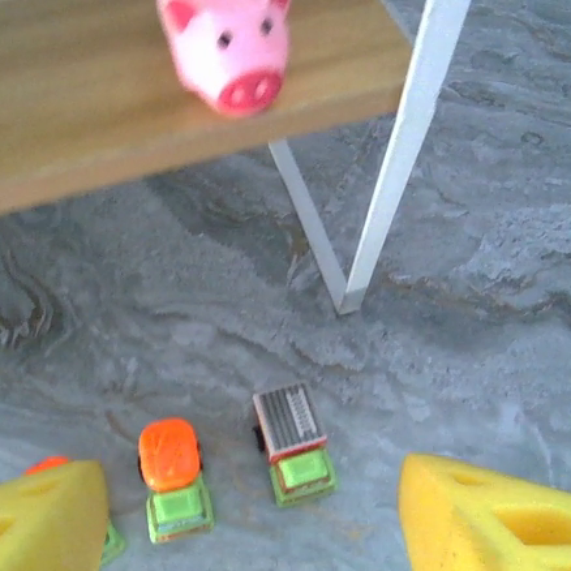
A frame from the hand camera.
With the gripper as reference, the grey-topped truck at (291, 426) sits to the right.
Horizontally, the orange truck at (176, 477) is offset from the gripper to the left.
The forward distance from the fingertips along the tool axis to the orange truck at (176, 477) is 3.7 inches.
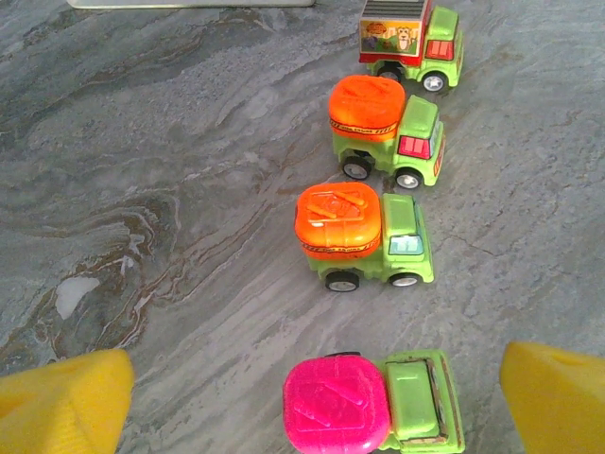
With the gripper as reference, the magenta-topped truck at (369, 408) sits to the right.
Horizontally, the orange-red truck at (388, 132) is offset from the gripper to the right.
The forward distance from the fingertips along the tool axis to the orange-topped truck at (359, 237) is 1.5 inches.
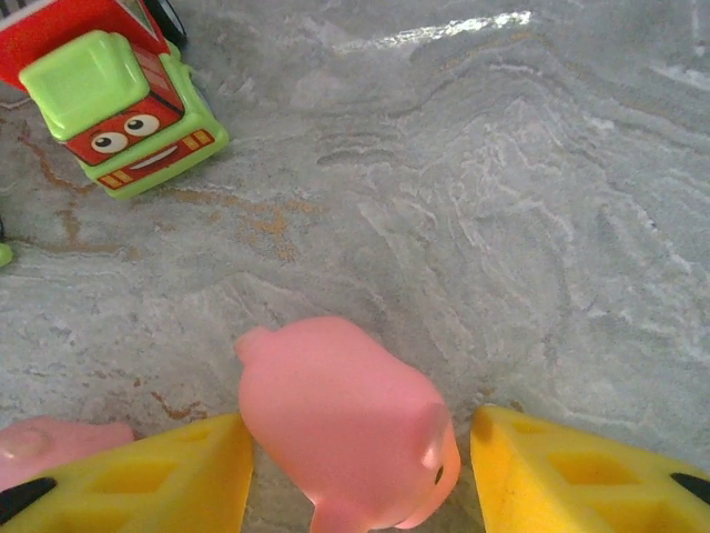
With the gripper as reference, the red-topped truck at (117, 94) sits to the left.
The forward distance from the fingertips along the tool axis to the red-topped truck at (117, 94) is 0.5 inches.
